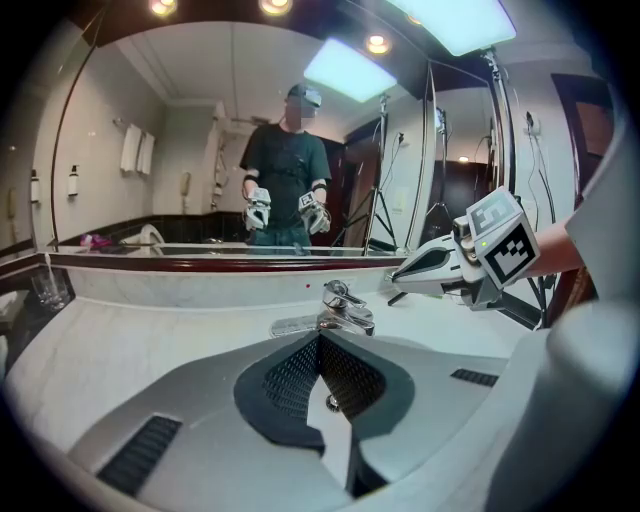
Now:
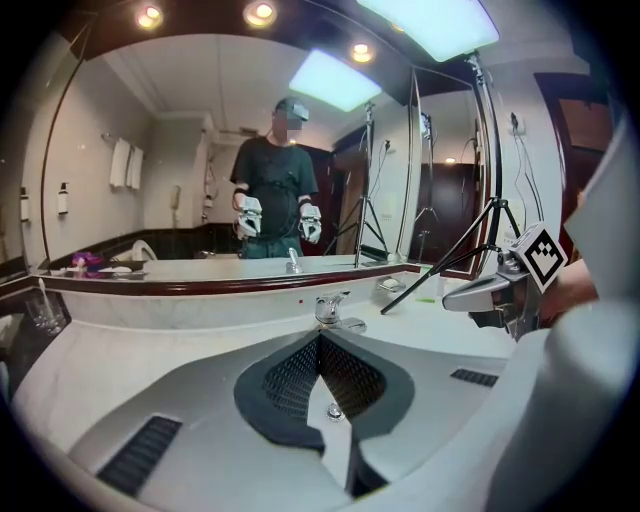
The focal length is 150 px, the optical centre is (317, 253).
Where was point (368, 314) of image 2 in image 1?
[375, 305]
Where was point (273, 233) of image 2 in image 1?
[282, 221]
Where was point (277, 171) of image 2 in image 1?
[288, 158]
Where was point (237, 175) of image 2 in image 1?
[247, 162]
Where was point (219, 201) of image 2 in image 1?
[229, 189]
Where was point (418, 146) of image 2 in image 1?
[432, 140]
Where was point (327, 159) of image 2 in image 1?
[339, 151]
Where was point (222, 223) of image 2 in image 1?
[231, 212]
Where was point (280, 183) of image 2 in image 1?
[291, 171]
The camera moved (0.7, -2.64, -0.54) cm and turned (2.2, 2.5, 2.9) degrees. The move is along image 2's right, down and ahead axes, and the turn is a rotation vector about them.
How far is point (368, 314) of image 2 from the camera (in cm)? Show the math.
In image 1: (375, 305)
Lens distortion: small
With the camera's turn undone = (375, 305) rotated by (-2.2, -2.5, -2.9) degrees = (371, 308)
Shift in y = 308 - 314 = -6 px, too small to triangulate
Depth ≈ 45.1 cm
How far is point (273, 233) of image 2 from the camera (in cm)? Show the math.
In image 1: (282, 221)
Lens distortion: small
With the camera's turn undone = (282, 221) rotated by (-2.2, -2.5, -2.9) degrees = (274, 229)
Shift in y = 229 - 233 = -4 px, too small to triangulate
Depth ≈ 85.9 cm
